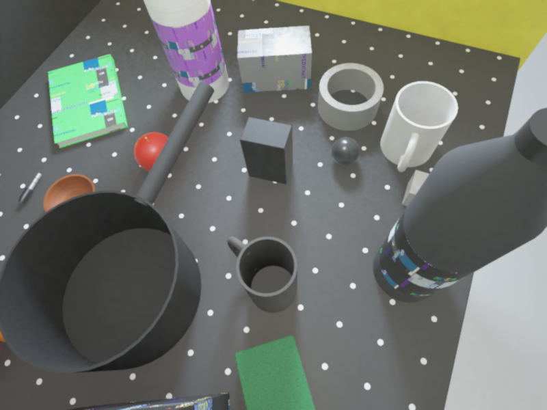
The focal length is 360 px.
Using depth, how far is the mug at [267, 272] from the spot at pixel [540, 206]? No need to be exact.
Approx. 327mm.
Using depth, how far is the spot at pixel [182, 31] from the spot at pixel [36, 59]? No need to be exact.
Approx. 455mm.
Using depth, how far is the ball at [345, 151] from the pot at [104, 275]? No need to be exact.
Approx. 388mm.
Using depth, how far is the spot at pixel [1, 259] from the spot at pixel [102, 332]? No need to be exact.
Approx. 206mm.
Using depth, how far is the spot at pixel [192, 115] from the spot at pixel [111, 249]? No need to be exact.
Approx. 233mm.
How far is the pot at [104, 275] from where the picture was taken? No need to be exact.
Approx. 500mm.
